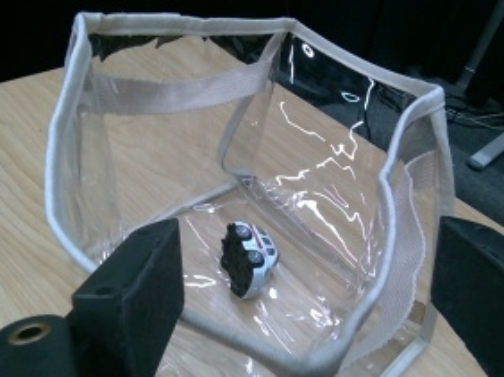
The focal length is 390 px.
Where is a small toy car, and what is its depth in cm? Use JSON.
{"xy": [249, 251], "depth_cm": 31.0}
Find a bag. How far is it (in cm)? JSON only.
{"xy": [326, 118], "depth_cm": 52.9}
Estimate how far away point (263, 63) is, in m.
0.33
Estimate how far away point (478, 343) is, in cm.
8.0
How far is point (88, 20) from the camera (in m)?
0.20
